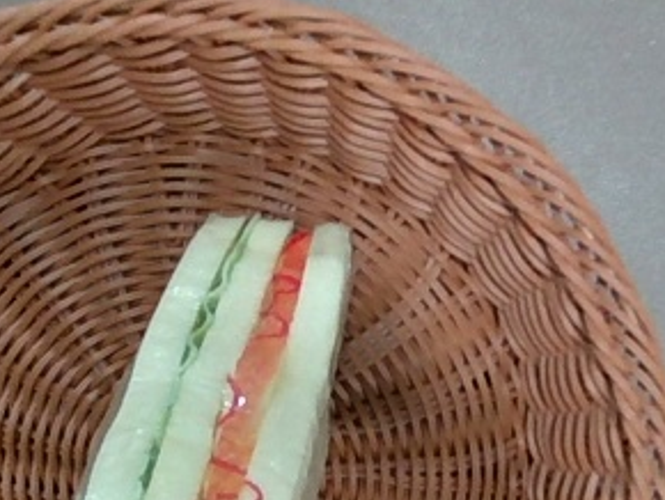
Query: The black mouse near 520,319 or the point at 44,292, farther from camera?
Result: Not in frame
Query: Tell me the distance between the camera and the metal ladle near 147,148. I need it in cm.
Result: No metal ladle in this image
Query: How far does the point at 14,459 lie from the point of view of this shot in cm?
Result: 30.0 cm
Query: Give the pixel coordinates of the sandwich.
Result: 223,475
